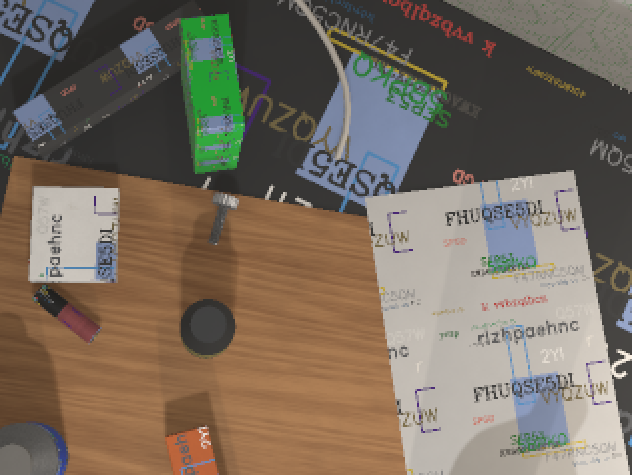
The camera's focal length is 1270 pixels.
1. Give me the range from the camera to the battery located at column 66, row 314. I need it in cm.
approx. 115.9 centimetres
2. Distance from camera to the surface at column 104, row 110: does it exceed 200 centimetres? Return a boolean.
false
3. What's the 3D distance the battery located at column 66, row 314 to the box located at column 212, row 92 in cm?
approx. 26.6 centimetres
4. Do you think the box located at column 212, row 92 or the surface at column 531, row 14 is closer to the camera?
the box located at column 212, row 92
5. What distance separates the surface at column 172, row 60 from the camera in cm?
approx. 117.9 centimetres
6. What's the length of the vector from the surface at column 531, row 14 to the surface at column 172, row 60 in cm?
approx. 53.8 centimetres
